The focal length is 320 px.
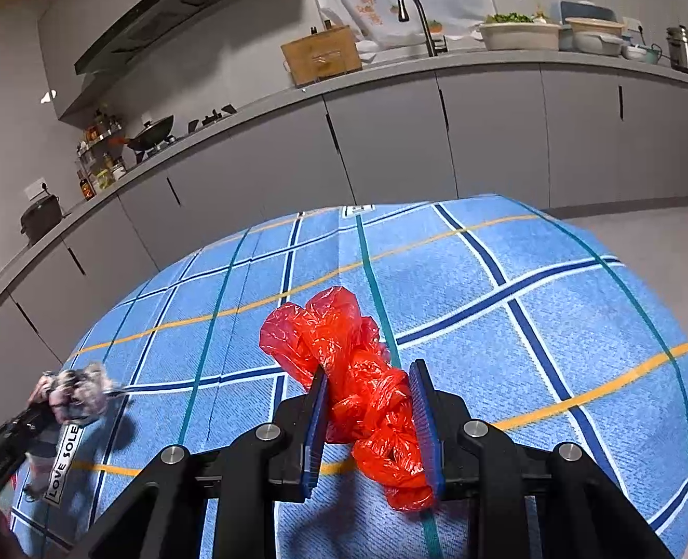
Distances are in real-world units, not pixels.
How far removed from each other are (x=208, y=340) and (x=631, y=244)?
5.017 ft

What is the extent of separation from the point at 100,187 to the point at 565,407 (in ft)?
7.207

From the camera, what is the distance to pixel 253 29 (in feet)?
4.380

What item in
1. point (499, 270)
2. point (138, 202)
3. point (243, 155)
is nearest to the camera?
point (499, 270)

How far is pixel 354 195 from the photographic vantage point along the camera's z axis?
130.8 cm

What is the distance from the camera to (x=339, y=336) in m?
0.121

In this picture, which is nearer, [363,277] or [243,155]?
[363,277]

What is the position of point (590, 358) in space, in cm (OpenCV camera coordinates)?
(12.7, 4.0, 12.7)

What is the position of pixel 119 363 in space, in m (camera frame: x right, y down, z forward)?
(-0.240, 0.085, 0.270)

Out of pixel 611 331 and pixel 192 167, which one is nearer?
pixel 611 331

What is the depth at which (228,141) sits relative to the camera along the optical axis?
121.4cm

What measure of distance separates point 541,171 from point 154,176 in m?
1.778

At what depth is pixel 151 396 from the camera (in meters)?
0.221

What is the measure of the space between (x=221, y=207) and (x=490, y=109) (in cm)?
123.8

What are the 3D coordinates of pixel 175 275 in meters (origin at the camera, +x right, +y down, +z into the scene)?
(-0.225, -0.007, 0.388)

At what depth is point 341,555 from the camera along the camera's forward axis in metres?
0.101

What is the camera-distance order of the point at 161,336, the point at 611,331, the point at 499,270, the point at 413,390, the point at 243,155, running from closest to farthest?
the point at 413,390
the point at 611,331
the point at 499,270
the point at 161,336
the point at 243,155

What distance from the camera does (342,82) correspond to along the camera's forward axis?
3.344ft

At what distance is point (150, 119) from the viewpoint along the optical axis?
1.677 m

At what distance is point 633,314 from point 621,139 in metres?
1.445

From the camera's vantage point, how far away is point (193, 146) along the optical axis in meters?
1.233

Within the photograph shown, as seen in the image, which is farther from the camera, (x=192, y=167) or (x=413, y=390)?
(x=192, y=167)

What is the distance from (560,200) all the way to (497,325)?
136.0 centimetres
